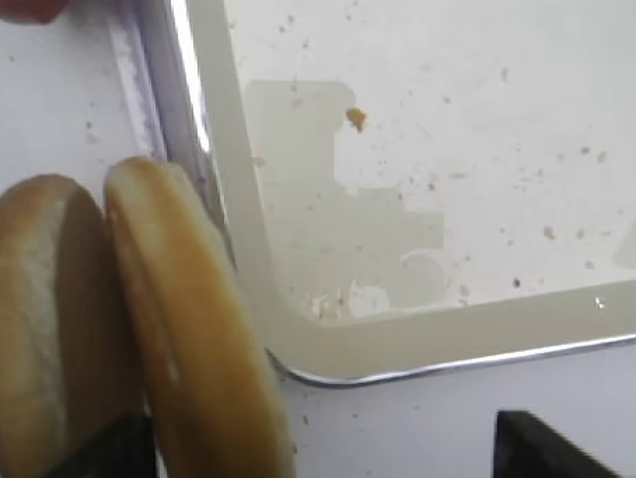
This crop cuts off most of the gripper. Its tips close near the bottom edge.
1. Relative to the gripper, is the tray @ (460, 359) on the left?
A: Yes
B: No
B: No
2. The tray @ (460, 359) — how far ahead of the fingertips along the approach axis?
A: 0.009 m
B: 0.071 m
C: 0.035 m
D: 0.017 m
B: 0.071 m
